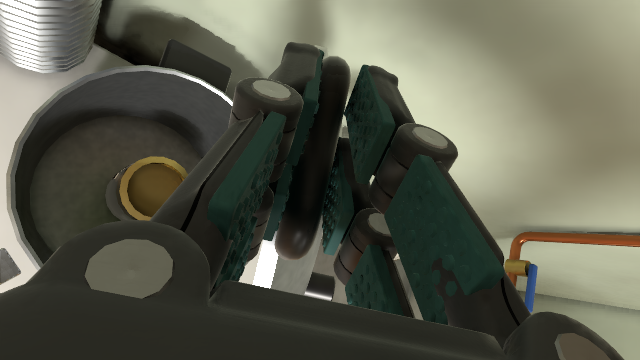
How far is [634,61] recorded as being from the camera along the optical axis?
298 mm

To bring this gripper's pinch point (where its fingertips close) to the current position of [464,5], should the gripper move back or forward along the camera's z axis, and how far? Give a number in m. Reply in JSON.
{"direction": "forward", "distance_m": 0.168}

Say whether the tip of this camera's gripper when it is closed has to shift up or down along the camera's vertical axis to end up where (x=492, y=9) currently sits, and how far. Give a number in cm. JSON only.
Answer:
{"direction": "up", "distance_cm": 12.1}

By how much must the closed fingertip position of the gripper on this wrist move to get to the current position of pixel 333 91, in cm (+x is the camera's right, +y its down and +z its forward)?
(0.4, -1.9, 0.5)

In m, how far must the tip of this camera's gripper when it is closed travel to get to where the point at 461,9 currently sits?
0.242

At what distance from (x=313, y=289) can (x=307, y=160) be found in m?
0.151

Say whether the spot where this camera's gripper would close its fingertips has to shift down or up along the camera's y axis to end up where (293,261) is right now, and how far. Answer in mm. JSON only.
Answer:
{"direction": "down", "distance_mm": 54}

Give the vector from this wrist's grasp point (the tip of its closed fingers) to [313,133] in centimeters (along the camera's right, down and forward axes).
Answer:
(-0.3, -0.3, 0.1)

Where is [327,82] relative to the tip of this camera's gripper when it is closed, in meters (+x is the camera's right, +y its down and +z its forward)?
(0.002, -0.022, 0.006)

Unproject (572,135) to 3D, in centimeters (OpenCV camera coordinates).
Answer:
(28.3, -5.0, 41.4)

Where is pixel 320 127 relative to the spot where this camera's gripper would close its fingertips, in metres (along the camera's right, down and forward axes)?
(0.000, -0.005, 0.002)

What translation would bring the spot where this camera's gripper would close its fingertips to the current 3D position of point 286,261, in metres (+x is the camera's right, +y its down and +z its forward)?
(-0.016, 0.052, 0.046)

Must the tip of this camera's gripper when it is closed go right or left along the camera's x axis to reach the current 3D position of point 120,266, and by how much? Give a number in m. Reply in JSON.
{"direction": "left", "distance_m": 0.021}

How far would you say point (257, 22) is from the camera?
0.392m

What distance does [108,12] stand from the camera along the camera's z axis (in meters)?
0.458

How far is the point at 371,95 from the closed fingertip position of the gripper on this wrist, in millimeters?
26

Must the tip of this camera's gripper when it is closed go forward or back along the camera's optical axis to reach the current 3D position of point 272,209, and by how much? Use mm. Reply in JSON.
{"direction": "back", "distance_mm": 19}

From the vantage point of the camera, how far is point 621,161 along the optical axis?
43.2cm
